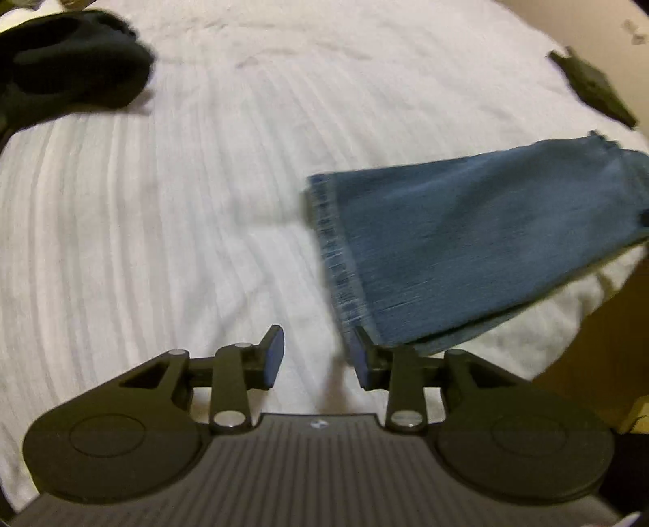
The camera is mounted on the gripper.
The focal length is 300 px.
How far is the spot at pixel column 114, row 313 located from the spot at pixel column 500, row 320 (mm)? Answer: roughly 269mm
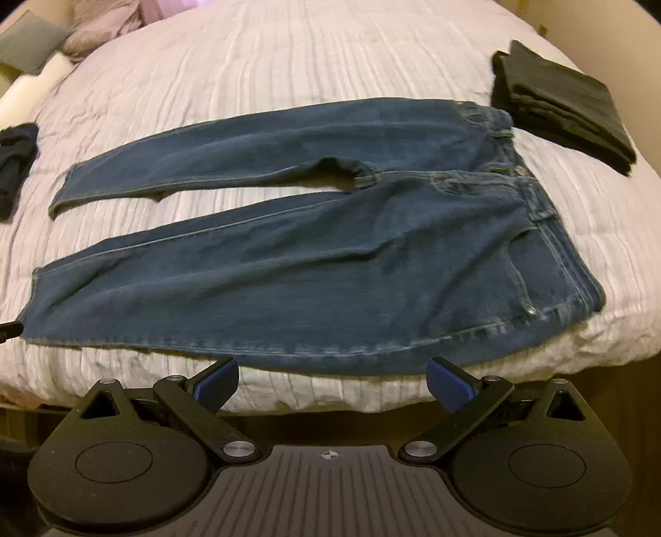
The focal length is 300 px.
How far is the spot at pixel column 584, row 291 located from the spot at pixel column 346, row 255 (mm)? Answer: roughly 294mm
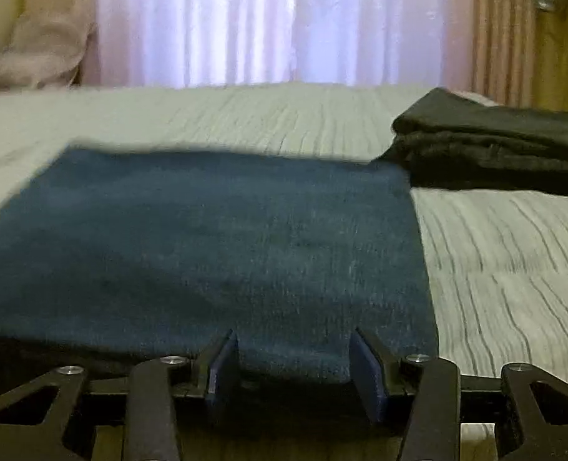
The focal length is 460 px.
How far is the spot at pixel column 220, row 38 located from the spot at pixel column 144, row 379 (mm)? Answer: roughly 2049mm
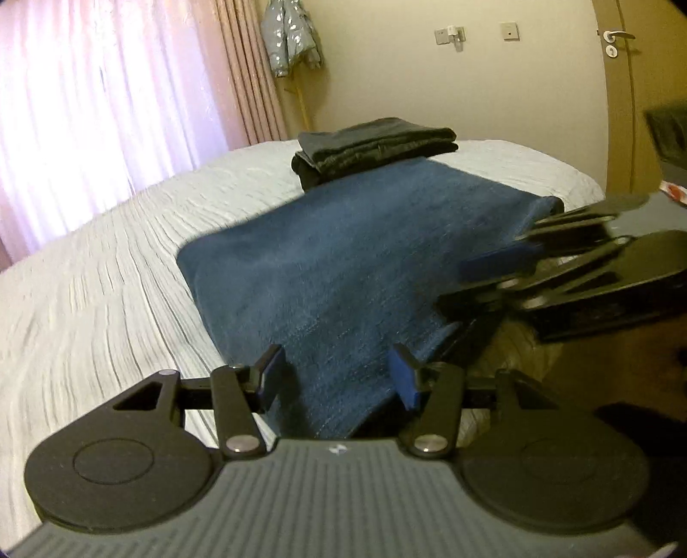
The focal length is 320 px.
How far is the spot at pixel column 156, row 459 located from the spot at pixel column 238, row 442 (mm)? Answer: roughly 19mm
